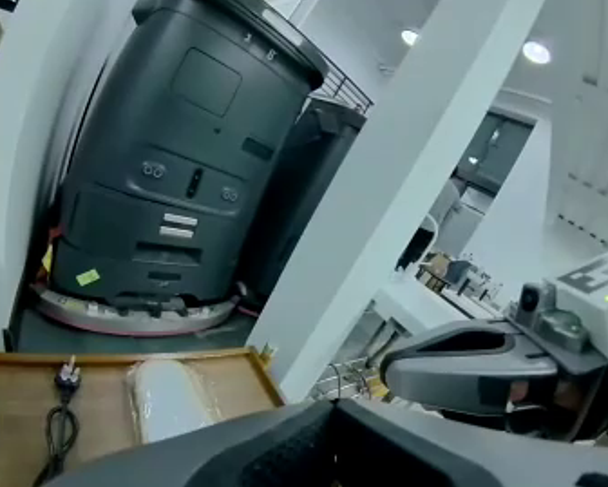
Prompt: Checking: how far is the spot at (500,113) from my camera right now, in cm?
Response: approximately 496.9 cm

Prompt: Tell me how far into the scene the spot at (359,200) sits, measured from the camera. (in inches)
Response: approximately 29.2 in

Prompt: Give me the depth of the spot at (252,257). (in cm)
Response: approximately 117.0 cm

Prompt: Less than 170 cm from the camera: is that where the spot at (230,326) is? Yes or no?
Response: yes

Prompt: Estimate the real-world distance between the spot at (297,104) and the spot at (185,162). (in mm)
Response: approximately 376 mm

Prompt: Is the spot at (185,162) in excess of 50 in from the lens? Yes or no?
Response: no

